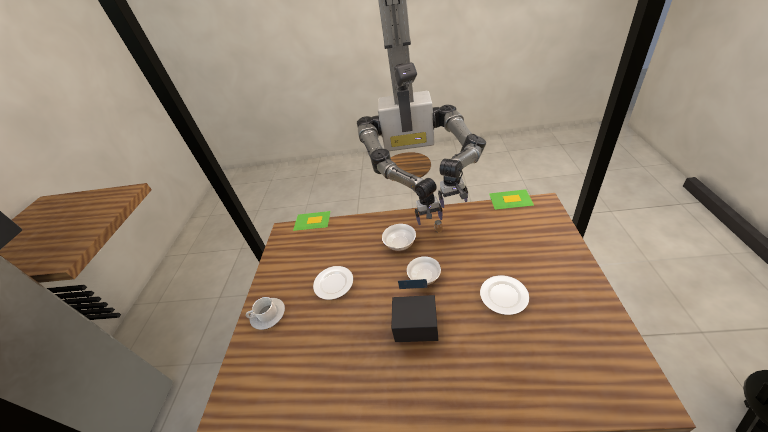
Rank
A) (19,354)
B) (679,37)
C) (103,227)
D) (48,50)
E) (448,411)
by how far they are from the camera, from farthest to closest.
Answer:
(679,37) > (48,50) > (103,227) > (19,354) > (448,411)

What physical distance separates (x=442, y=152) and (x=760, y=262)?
96.17 inches

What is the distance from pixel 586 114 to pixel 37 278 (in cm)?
434.0

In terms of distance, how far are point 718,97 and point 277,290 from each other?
10.429 ft

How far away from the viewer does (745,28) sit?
2120 millimetres

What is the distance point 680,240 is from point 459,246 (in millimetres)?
1825

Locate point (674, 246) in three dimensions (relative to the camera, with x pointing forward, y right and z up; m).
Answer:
(2.245, 1.948, -0.205)

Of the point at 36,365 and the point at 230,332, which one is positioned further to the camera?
the point at 230,332

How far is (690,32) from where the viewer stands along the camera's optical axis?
2526 millimetres

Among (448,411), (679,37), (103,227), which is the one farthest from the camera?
(679,37)

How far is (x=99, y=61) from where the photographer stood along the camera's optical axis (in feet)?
8.321

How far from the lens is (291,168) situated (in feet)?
12.320

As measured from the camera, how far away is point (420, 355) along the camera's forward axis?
3.889ft

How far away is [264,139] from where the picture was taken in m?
3.695

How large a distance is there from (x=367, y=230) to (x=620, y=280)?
5.478ft

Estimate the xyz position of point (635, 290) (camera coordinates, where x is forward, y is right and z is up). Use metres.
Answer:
(2.055, 1.544, -0.457)

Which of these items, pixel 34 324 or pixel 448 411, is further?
pixel 34 324

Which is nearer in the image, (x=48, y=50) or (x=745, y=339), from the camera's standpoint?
(x=745, y=339)

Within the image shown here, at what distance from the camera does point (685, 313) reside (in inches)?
75.05

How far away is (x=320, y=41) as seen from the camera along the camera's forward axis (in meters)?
3.027

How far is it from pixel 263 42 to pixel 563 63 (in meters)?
2.778

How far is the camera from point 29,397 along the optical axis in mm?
1329

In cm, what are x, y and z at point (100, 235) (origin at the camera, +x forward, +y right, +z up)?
(162.0, -137.2, -9.4)
